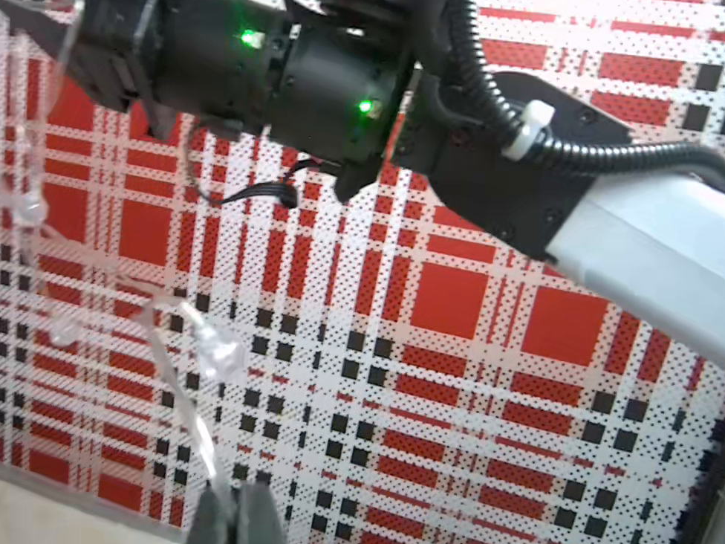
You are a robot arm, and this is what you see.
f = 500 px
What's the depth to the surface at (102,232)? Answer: From where the picture was taken, the surface at (102,232) is about 22.6 inches away.
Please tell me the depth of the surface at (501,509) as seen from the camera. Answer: The picture puts the surface at (501,509) at a depth of 25.8 inches.
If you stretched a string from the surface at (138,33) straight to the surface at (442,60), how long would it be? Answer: Taking depth into account, the surface at (138,33) and the surface at (442,60) are 4.7 inches apart.
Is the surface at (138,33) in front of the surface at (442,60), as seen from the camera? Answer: yes
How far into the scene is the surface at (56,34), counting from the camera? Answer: The distance from the camera to the surface at (56,34) is 7.8 inches.
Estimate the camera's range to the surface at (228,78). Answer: Along the camera's viewing axis, the surface at (228,78) is 8.1 inches out.
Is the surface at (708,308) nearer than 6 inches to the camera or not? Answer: no
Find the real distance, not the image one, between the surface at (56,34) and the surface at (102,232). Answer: From the surface at (56,34) to the surface at (102,232) it is 16.8 inches.
